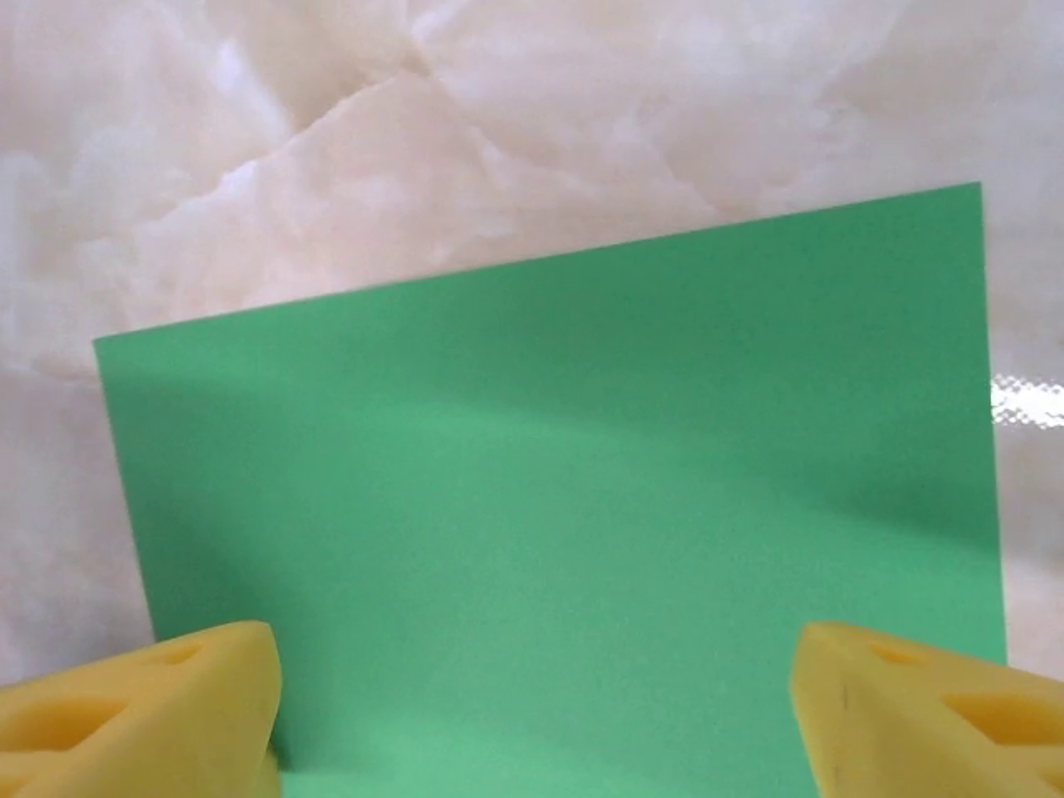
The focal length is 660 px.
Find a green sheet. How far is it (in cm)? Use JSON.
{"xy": [537, 507], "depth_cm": 13.1}
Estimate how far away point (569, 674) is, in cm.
13.5
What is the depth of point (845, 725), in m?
0.079
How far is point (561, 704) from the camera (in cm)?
13.7
